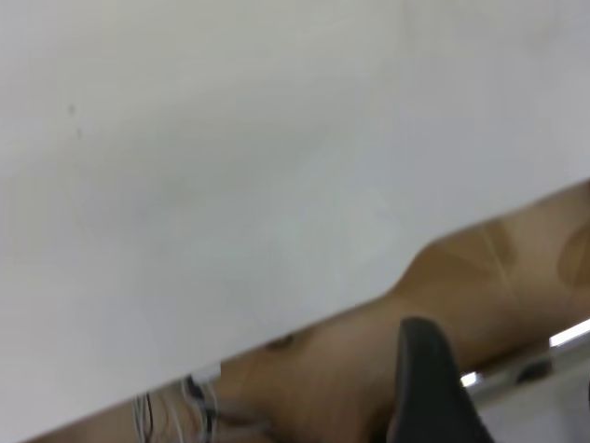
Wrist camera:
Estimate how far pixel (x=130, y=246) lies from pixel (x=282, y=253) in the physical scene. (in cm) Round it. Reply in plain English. That's roughly 12 cm.
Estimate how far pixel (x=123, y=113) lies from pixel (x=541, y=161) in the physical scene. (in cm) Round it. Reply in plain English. That's roughly 34 cm.
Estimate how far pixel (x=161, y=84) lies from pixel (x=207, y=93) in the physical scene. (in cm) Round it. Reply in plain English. That's roughly 4 cm.
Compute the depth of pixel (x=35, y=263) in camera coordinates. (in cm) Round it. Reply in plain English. Looks like 46 cm.
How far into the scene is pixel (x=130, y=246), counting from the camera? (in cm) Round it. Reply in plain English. Maybe 46 cm.
